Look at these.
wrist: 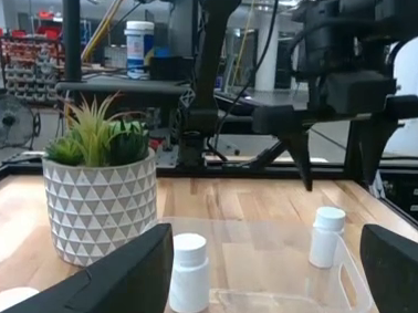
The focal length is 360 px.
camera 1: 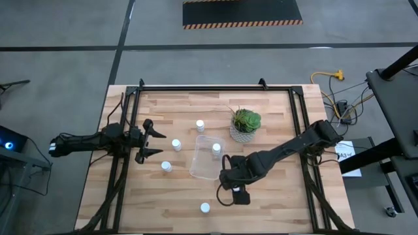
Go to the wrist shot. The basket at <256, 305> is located twenty-eight centimetres from the end effector's fingertips.
